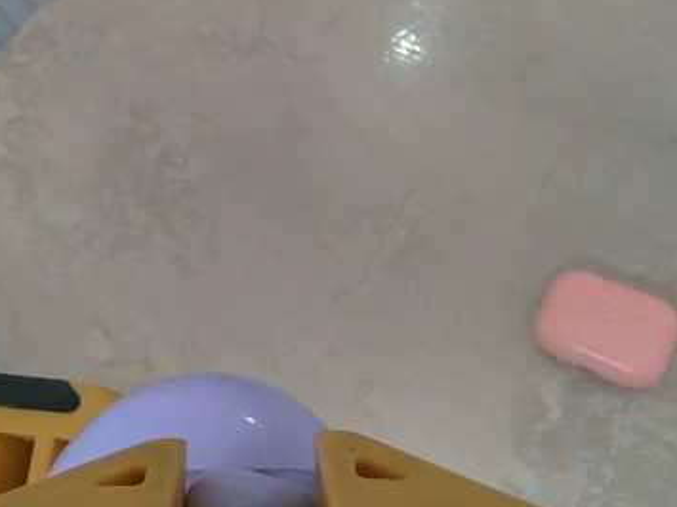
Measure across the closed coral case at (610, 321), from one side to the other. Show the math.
Actual size ≈ 4.4 cm
Edges: (590, 371), (626, 285)
Size in pixels = √((626 - 590)² + (371 - 285)²) = 93 px
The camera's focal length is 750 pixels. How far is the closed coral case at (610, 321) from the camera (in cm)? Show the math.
Depth = focal length · actual size / size in pixels = 750 · 4.4 / 93 = 35.5 cm
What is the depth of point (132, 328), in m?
0.459
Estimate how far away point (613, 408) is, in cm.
34.9
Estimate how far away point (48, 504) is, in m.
0.073
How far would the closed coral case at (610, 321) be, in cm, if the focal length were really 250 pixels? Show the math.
Depth = focal length · actual size / size in pixels = 250 · 4.4 / 93 = 11.8 cm
